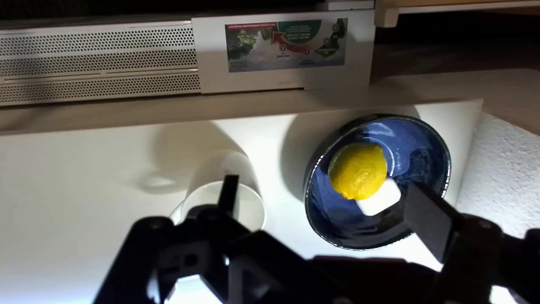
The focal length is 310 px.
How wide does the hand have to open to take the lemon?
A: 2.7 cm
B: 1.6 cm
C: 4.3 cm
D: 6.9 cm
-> D
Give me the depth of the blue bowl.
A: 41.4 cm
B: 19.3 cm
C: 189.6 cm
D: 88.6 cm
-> A
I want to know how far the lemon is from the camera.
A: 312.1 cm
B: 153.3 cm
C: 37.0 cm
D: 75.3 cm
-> C
